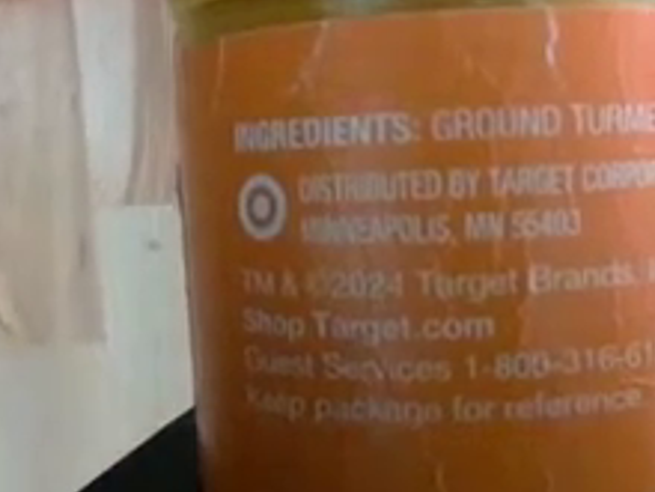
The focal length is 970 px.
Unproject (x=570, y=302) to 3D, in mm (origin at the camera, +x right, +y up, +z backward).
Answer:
(16, -4, -62)

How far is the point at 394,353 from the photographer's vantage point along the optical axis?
6.3cm

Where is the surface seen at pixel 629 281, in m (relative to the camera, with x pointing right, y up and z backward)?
(0.020, -0.002, -0.063)

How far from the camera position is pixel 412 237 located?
0.062 m

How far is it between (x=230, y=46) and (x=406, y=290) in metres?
0.021

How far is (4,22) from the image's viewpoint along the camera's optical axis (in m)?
0.372

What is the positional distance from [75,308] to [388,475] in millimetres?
280

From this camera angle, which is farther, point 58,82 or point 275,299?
point 58,82

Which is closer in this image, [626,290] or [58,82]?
[626,290]

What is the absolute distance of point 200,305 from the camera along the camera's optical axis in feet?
0.241

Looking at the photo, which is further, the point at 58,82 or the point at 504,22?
the point at 58,82

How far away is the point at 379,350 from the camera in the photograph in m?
0.063

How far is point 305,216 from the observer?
65 mm

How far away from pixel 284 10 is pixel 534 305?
0.025m

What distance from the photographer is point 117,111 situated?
36.4cm

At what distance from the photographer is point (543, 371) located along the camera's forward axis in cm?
6.2

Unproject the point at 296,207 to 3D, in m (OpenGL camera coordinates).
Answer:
(-0.002, 0.003, -0.065)

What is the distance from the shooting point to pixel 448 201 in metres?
0.062

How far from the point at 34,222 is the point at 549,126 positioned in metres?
0.302

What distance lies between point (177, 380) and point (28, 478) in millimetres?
56
